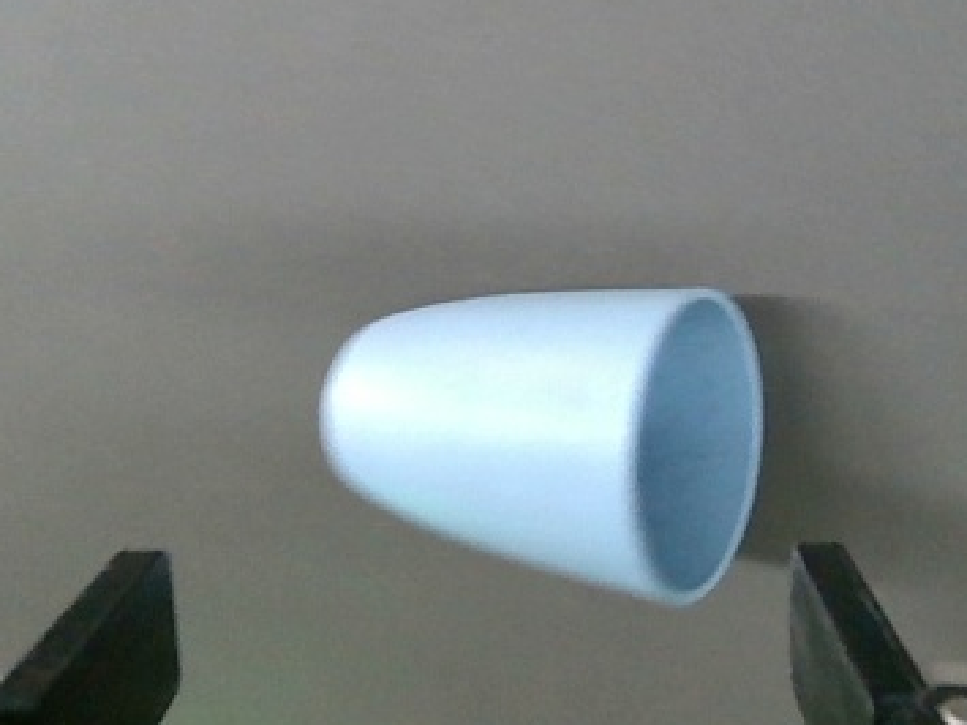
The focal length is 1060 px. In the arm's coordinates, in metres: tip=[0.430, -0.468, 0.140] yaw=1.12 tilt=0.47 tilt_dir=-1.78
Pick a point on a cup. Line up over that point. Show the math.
Cup: pixel (573, 434)
Going straight down, the gripper lands at: (734, 360)
Offset right in the picture ≈ -0.023 m
Offset up in the picture ≈ -0.005 m
Picture right, in the arm's axes = (cos(yaw), sin(yaw)) = (cos(1.12), sin(1.12)) = (0.436, 0.900)
Picture up, in the arm's axes = (-sin(yaw), cos(yaw)) = (-0.900, 0.436)
Move = offset right × picture right + offset up × picture up = -0.023 × (0.436, 0.900) + (-0.005) × (-0.900, 0.436) = (-0.006, -0.023) m
Goal = tip + move = (0.430, -0.468) + (-0.006, -0.023) = (0.424, -0.491) m
Distance to move = √((-0.006)² + (-0.023)²) = 0.024 m
Already lined up (within 0.02 m)? 0.024 ≥ 0.02, so no
